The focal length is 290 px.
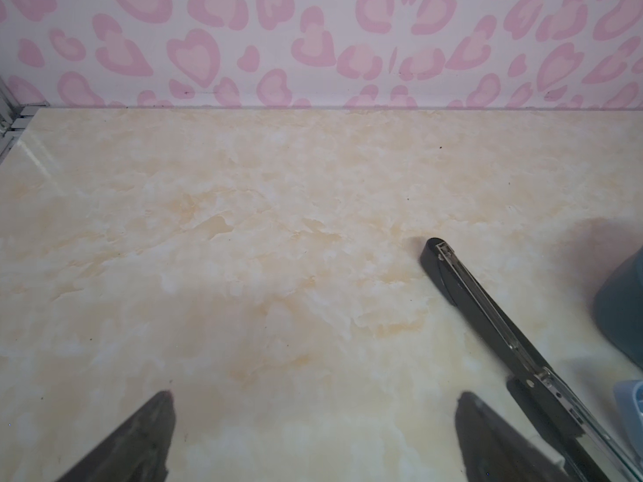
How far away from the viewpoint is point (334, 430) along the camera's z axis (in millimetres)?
233

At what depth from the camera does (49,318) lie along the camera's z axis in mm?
256

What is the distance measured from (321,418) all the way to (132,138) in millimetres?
407

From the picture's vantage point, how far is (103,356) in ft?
0.799

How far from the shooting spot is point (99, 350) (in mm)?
245

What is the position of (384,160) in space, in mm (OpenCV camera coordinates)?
(90, -108, 424)

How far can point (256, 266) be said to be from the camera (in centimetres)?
30.8

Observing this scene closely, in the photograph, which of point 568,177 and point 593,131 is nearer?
point 568,177

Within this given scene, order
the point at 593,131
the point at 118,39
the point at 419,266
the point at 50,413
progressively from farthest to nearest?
the point at 593,131 → the point at 118,39 → the point at 419,266 → the point at 50,413

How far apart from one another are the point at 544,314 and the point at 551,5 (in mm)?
442

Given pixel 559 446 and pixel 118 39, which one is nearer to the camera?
pixel 559 446

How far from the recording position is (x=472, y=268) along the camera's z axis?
13.16 inches

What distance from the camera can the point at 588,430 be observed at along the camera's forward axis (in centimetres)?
22.8

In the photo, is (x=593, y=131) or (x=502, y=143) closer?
(x=502, y=143)

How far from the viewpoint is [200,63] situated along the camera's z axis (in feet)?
1.431

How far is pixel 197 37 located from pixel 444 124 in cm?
39.8

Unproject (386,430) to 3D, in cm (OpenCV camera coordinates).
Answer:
(5.2, 14.2, 23.7)

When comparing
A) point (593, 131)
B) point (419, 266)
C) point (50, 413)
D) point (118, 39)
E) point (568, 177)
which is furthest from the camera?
point (593, 131)

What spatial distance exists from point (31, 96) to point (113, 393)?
1.544 feet

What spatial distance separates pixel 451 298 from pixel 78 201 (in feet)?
1.393

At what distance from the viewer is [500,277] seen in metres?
0.331

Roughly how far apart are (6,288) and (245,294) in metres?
0.222

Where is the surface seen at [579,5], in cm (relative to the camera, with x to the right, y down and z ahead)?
(39.2, -33.4, 45.8)
